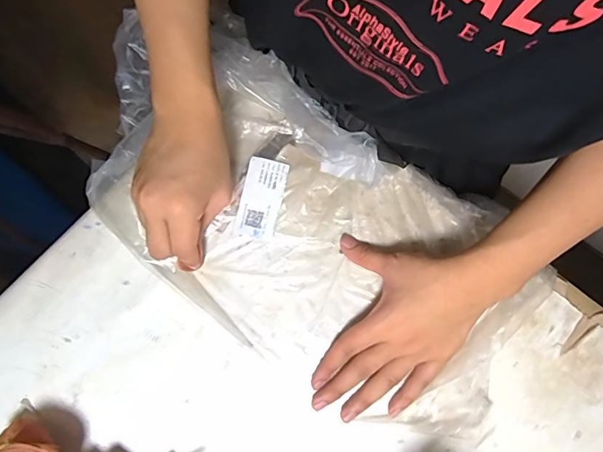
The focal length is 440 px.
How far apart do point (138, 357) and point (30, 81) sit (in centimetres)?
140.6

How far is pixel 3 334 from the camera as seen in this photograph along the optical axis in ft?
1.395

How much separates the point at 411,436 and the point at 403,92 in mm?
296

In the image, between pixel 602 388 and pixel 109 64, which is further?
pixel 109 64

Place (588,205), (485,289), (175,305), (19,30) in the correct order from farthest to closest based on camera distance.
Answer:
(19,30), (175,305), (485,289), (588,205)

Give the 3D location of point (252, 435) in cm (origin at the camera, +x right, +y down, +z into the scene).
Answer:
(-4.2, 18.8, 39.9)

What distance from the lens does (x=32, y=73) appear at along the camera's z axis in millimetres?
1479

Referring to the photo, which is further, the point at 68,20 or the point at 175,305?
the point at 68,20

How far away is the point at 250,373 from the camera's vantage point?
41.1 centimetres

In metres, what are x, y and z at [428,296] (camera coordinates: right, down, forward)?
(0.108, 0.059, 0.360)

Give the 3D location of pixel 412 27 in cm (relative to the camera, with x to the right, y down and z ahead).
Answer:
(6.8, -12.0, 25.8)

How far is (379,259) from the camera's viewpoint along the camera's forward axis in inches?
15.82

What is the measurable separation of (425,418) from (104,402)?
28.9cm

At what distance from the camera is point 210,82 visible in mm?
373

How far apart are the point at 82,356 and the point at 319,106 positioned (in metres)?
0.318

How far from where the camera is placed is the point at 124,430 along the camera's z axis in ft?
1.328

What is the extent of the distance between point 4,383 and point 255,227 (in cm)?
26.4

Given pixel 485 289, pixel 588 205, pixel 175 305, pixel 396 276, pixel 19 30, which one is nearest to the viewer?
pixel 588 205

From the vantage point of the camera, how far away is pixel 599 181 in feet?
1.003

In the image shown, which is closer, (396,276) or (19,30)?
(396,276)

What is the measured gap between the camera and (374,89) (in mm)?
330

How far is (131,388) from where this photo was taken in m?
0.412

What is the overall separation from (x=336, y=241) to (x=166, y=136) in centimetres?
18.2
